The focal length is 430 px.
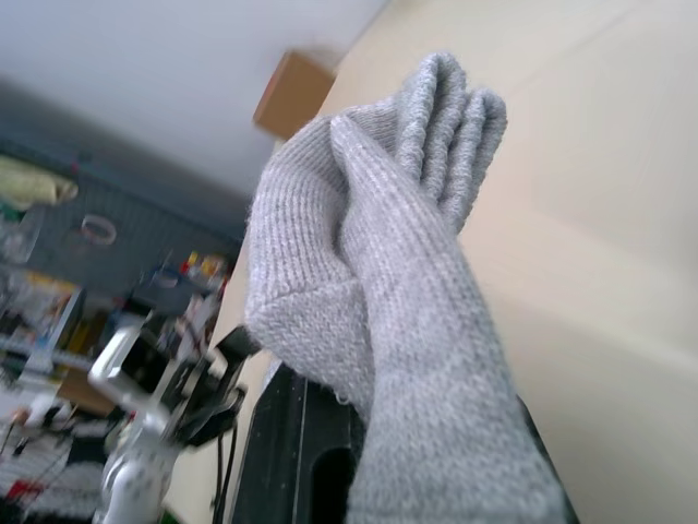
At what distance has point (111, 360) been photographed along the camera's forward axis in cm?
31.9

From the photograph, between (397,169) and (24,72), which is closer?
(397,169)

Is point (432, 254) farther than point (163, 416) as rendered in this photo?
No

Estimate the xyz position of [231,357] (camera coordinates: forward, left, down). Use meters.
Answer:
(0.362, 0.101, 0.083)

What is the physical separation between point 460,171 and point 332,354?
0.04m

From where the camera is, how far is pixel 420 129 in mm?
82

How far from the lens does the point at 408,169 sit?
82 mm

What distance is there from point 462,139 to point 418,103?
0.038 feet

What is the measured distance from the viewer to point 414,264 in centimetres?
5.8

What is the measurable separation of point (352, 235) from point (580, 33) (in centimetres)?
30.5

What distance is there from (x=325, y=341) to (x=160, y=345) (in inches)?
12.92

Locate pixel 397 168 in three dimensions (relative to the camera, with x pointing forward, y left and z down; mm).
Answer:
(71, -8, -15)

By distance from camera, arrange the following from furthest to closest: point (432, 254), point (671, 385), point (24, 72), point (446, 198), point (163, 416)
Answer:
point (24, 72)
point (163, 416)
point (671, 385)
point (446, 198)
point (432, 254)

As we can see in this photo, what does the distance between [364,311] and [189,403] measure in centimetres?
33.8

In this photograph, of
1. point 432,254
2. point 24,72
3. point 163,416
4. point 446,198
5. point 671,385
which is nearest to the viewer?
point 432,254

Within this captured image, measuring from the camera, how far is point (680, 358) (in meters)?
0.17

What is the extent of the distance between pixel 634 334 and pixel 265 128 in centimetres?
71.6

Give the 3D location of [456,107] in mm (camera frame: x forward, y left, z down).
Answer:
(85, -21, -30)

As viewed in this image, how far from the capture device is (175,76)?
0.86 meters

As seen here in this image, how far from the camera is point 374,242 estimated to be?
6.4cm

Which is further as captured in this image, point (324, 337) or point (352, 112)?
point (352, 112)

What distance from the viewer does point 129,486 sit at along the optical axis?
1.217 ft

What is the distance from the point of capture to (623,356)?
0.19m
